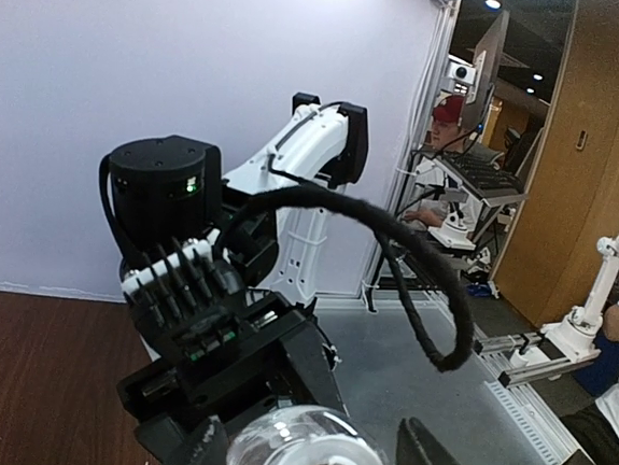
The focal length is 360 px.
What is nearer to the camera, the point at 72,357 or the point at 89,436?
the point at 89,436

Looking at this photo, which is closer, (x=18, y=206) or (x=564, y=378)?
(x=18, y=206)

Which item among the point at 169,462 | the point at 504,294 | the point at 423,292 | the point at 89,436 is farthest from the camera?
the point at 504,294

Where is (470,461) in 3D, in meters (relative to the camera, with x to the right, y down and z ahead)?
(0.264, 0.368, 0.467)

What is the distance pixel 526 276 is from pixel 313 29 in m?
2.644

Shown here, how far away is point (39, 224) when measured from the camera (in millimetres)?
608

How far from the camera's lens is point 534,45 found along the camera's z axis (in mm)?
3583

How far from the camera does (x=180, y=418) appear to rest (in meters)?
0.145

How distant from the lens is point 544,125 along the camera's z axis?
2437 mm

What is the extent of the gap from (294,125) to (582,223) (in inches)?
98.96

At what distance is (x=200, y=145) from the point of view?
0.206 m

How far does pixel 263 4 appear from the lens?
22.00 inches

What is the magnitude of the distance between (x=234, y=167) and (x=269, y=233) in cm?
41.8

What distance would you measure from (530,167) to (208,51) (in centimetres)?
285.5

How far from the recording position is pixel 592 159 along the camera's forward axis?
6.425 feet

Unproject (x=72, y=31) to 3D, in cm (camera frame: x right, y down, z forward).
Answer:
(-42.1, -36.5, 48.7)

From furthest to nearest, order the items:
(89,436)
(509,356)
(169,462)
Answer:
(509,356) → (89,436) → (169,462)

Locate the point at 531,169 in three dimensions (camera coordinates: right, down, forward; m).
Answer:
(1.811, -0.532, 2.563)

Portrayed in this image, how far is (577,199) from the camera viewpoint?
6.828 feet

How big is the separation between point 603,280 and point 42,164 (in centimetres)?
132.4

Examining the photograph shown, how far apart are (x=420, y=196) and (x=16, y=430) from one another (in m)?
0.866

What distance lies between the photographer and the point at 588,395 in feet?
5.413

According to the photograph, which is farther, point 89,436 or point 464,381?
point 464,381
